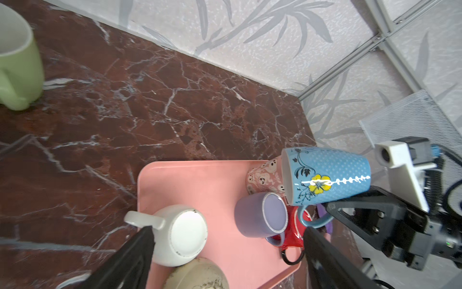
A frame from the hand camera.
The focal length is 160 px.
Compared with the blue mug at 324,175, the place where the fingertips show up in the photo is lower.
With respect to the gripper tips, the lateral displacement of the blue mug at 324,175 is 13cm to the right.
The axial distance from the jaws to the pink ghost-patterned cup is 24cm.
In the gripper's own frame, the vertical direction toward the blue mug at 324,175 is down.
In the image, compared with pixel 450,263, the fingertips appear higher.
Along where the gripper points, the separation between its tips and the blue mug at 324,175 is 11cm.
